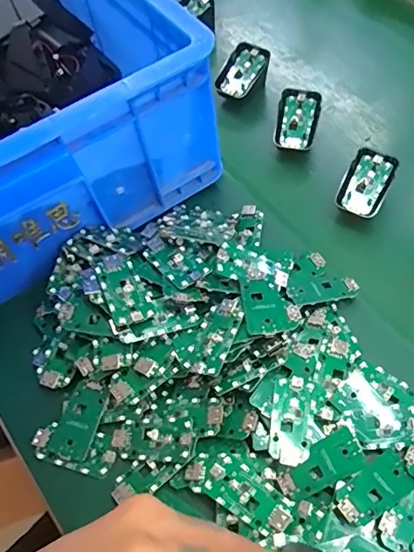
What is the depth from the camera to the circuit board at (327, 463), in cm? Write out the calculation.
Opposite edges: (285, 494), (357, 442)
Actual size across the view: about 6.3 cm
Size in the image = sqrt((357 - 285)^2 + (494 - 442)^2) = 89 px
Focal length: about 490 px
Depth = focal length * actual size / size in the image = 490 * 6.3 / 89 = 34.7 cm
